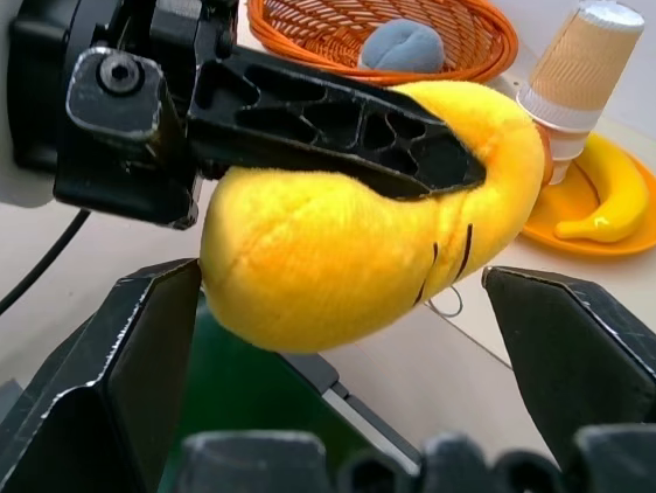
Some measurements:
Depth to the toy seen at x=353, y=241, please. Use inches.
Close to 3.6 in.

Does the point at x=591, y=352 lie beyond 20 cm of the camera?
No.

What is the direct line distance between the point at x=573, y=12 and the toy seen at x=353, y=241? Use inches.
About 14.5 in.

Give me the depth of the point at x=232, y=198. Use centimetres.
Around 9.6 cm.

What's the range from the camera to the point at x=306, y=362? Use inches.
It's roughly 8.1 in from the lens.

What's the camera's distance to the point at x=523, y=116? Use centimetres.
Roughly 11.8 cm from the viewpoint.

